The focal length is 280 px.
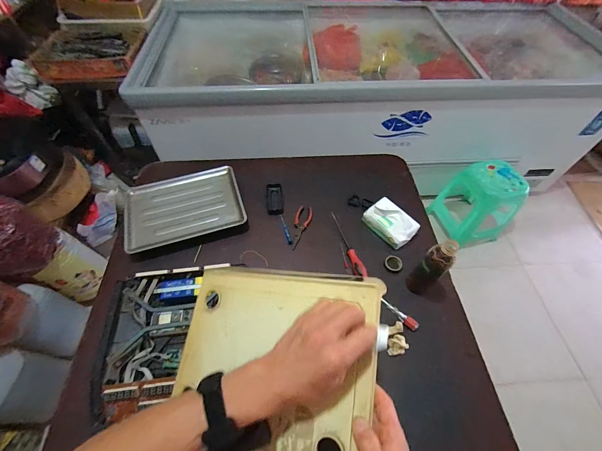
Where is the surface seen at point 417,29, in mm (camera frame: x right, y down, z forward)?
(754, -1267, 1827)

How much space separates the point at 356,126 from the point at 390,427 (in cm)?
163.0

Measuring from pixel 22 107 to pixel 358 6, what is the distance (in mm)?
2116

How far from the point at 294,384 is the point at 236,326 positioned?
16.9 cm

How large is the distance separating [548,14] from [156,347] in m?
2.778

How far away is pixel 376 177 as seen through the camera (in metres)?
0.983

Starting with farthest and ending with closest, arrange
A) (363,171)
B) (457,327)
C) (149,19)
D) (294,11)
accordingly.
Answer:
(294,11), (149,19), (363,171), (457,327)

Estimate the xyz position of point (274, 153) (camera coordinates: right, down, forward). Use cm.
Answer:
(-16.3, -45.1, 176.8)

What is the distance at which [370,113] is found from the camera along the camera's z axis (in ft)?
5.357

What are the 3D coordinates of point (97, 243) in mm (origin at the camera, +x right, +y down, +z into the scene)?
(-1107, 96, 1539)

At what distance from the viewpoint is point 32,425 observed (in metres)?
1.037

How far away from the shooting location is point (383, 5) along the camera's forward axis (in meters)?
1.882

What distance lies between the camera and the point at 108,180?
1.583m

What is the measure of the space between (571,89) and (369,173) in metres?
1.194

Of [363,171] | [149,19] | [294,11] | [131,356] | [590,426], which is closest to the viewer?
[131,356]

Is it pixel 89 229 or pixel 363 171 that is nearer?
pixel 363 171

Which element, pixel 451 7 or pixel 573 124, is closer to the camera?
pixel 573 124

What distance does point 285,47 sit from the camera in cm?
180.4

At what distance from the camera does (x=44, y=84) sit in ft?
5.479

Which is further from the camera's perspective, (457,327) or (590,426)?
(590,426)

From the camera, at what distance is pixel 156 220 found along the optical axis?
82.9 centimetres

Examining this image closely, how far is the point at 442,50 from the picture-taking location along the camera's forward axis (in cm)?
189.3

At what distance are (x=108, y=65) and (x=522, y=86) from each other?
2038mm
